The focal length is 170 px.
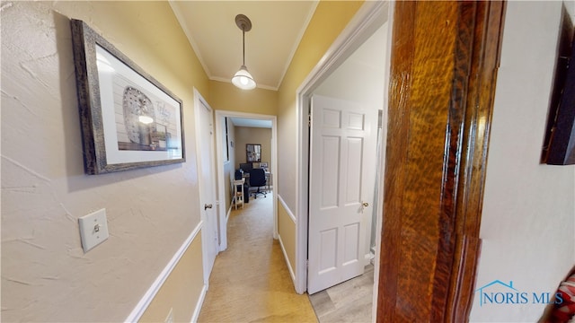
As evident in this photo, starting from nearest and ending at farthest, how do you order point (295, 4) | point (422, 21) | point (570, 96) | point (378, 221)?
point (422, 21) < point (570, 96) < point (378, 221) < point (295, 4)

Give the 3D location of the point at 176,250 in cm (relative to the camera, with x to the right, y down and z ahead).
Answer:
(-72, 58, 111)

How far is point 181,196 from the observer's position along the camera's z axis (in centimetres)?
121

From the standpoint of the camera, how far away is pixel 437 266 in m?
0.21

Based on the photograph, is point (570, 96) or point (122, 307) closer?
point (570, 96)

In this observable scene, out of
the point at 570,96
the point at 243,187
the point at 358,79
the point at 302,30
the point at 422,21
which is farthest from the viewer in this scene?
the point at 243,187

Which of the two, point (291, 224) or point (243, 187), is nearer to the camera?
point (291, 224)

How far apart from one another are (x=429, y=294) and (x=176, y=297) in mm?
1426

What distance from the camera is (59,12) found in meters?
0.48

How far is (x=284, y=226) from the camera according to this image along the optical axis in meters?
2.17

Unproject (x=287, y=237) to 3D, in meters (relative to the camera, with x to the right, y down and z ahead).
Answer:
(-0.01, 0.90, 2.04)

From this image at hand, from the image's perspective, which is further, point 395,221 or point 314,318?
point 314,318

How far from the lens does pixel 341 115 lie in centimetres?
153

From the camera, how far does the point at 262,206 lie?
13.3 feet

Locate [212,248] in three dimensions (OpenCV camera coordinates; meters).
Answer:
(-0.89, 1.04, 2.04)

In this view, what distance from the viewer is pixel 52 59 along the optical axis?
459 mm

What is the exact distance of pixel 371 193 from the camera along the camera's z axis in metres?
1.87

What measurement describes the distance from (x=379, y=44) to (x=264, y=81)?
4.29 ft

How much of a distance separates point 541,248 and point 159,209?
1.34 meters

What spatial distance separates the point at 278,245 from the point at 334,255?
1.04 m

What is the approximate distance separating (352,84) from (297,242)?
5.11 feet

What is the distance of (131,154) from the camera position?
0.69 meters

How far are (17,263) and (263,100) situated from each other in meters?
2.23
